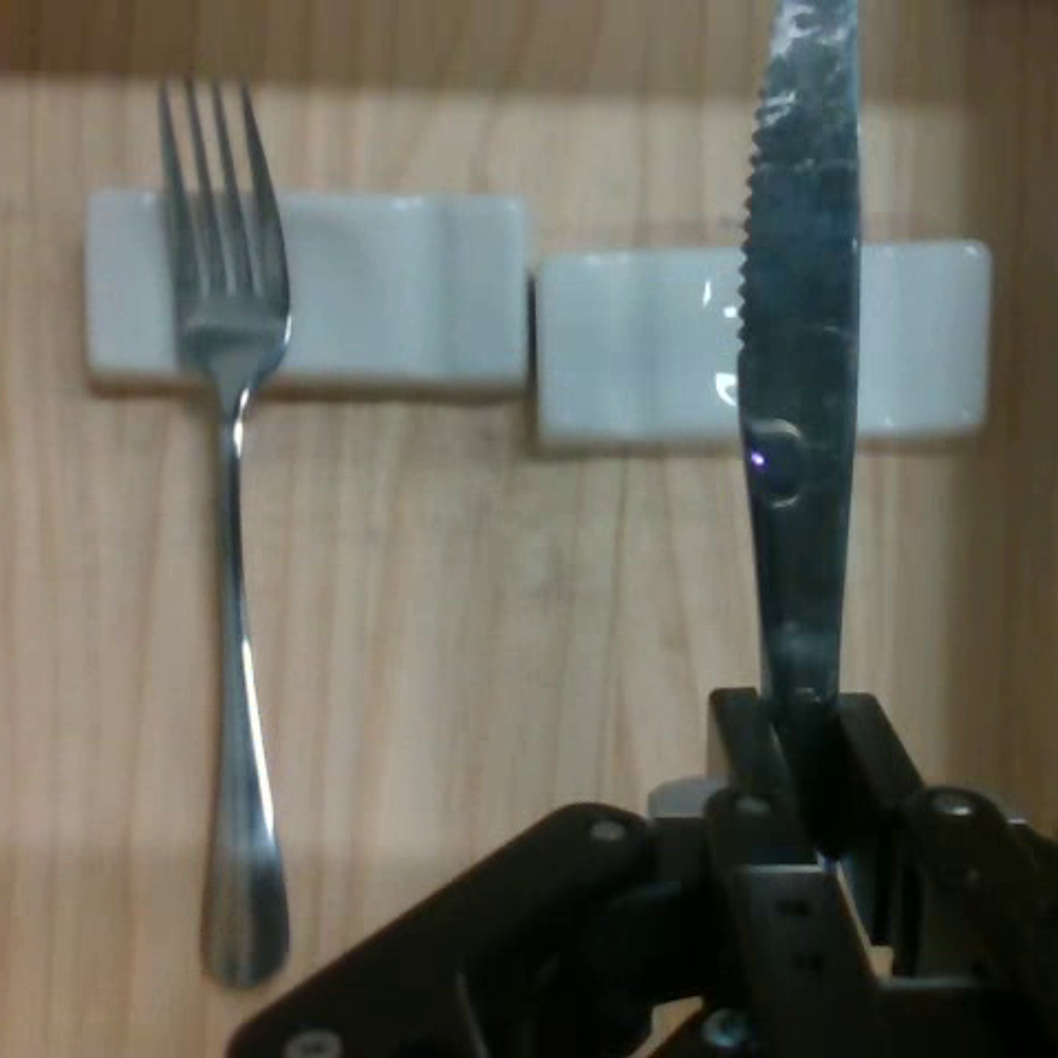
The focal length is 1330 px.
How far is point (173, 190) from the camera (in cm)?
33.5
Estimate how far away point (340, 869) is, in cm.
34.0
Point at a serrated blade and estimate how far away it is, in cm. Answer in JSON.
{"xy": [799, 364], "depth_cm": 16.6}
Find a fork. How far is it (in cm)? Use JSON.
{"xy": [225, 243], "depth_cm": 33.4}
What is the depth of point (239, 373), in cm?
33.8
